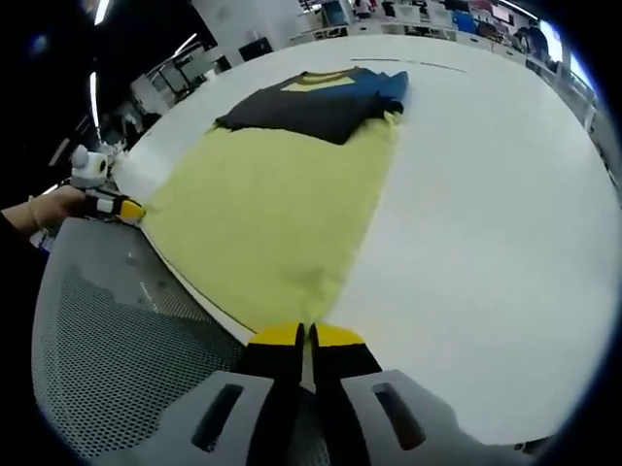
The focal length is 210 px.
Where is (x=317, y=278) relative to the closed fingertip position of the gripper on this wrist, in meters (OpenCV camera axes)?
(-0.005, -0.026, 0.006)

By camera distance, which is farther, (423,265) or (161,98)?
(161,98)

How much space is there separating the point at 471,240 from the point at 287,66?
68.8 centimetres

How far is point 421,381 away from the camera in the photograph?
8.1 cm

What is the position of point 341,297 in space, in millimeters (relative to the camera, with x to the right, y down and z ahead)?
(22, 40, 124)

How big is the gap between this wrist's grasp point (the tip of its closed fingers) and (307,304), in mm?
15

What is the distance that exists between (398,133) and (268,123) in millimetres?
183

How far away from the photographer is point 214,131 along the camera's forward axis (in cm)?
34.5

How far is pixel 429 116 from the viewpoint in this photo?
0.184m

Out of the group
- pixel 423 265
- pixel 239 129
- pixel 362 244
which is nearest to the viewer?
pixel 423 265

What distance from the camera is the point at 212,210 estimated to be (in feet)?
0.693

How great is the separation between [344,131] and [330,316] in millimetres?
180

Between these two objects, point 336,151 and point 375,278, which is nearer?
point 375,278

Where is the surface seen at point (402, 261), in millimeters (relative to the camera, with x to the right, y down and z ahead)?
(62, 18, 122)

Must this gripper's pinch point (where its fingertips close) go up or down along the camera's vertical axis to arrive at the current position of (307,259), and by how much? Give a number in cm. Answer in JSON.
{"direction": "up", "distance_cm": 3.7}

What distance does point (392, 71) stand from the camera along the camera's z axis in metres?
0.280

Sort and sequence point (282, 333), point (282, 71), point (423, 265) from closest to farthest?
point (282, 333)
point (423, 265)
point (282, 71)

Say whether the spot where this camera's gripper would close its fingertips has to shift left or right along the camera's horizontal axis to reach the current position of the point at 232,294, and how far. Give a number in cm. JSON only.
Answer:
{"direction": "left", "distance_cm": 6.9}

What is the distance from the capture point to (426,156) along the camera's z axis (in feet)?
0.514

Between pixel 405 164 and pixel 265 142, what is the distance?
173 millimetres

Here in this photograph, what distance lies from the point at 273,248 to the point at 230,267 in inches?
1.65

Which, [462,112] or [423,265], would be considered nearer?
[423,265]

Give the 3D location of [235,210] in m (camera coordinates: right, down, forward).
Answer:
(-0.071, -0.024, 0.196)

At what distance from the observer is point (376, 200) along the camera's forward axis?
150 millimetres

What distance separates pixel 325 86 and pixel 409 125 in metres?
0.195

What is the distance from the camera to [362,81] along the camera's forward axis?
26.5cm

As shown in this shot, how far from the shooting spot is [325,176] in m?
0.178
